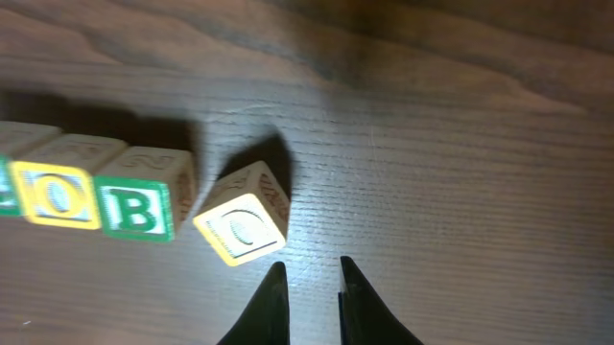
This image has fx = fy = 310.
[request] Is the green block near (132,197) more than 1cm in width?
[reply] Yes
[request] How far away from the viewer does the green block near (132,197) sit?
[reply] About 12.3cm.
